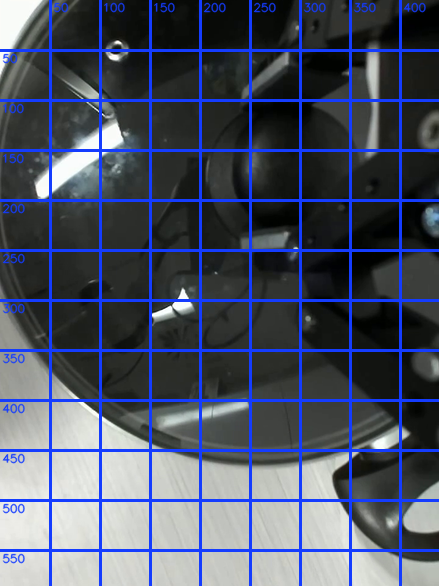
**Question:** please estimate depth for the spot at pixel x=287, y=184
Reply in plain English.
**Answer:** From where the picture was taken, the spot at pixel x=287, y=184 is about 15.5 centimeters away.

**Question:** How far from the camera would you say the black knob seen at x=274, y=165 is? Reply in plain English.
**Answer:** From where the picture was taken, the black knob seen at x=274, y=165 is about 15.5 centimeters away.

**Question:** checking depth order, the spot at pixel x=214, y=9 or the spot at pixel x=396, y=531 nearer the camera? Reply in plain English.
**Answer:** Of the spot at pixel x=396, y=531 and the spot at pixel x=214, y=9, the one nearer the lens is the spot at pixel x=214, y=9.

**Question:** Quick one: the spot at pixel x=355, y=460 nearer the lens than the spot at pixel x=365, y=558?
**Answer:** yes

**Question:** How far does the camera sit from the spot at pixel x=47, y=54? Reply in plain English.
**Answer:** From the lens, the spot at pixel x=47, y=54 is about 18.6 centimeters away.

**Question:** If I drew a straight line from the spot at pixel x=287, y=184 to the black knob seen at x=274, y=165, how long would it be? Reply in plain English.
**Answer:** The real-world distance between the spot at pixel x=287, y=184 and the black knob seen at x=274, y=165 is approximately 0.8 centimeters.

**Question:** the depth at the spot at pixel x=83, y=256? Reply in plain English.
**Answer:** In camera coordinates, the spot at pixel x=83, y=256 has a depth of 19.8 centimeters.

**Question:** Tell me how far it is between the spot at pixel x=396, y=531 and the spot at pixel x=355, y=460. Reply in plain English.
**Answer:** The spot at pixel x=396, y=531 and the spot at pixel x=355, y=460 are 3.3 centimeters apart.

